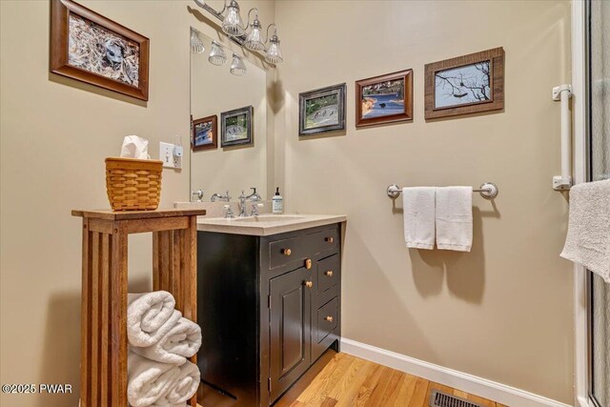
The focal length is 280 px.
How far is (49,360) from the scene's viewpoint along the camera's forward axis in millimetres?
1025

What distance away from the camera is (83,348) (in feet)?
3.05

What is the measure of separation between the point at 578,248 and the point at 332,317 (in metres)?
1.21

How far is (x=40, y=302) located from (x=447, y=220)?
5.74 feet

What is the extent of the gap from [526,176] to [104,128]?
1906mm

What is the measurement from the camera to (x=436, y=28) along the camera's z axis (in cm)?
154

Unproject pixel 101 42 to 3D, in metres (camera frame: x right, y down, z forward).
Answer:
(-0.83, -0.66, 1.15)

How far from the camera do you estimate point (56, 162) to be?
1.04 metres

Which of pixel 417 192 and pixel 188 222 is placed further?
pixel 417 192

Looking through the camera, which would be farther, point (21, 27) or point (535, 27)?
point (535, 27)

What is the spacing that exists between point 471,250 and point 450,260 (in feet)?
0.38

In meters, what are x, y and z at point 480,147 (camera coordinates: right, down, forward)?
(0.90, -0.29, 1.43)

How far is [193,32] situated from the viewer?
152 centimetres

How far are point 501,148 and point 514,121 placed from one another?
13cm

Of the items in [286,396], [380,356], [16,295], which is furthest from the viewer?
[380,356]

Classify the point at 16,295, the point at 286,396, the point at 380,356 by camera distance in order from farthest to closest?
the point at 380,356
the point at 286,396
the point at 16,295

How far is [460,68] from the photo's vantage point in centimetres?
146

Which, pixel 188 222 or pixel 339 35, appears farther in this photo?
pixel 339 35

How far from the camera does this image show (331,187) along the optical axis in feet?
6.19

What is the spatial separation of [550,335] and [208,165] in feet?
6.30

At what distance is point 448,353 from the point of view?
1514 millimetres

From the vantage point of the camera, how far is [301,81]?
79.2 inches

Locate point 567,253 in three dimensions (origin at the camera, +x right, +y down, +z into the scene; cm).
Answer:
(101, 19, 108)
